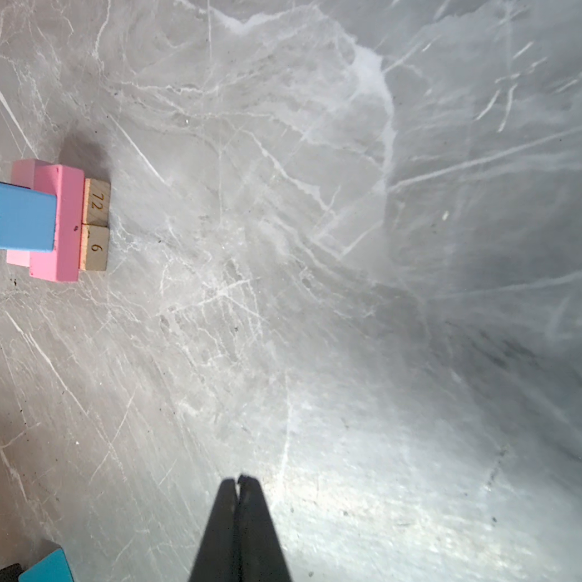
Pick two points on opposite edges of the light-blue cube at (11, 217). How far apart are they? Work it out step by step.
True size ≈ 3.0 cm
Opposite edges: (9, 249), (15, 186)
Size in pixels = √((15 - 9)² + (249 - 186)²) = 63 px
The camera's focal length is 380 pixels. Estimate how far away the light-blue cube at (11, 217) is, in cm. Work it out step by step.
Depth = focal length · true size / size in pixels = 380 · 3.0 / 63 = 18.1 cm
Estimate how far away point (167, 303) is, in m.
0.199
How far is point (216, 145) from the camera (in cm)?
18.0
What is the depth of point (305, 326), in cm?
15.3
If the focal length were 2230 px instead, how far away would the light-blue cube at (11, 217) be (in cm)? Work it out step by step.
Depth = focal length · true size / size in pixels = 2230 · 3.0 / 63 = 106.2 cm
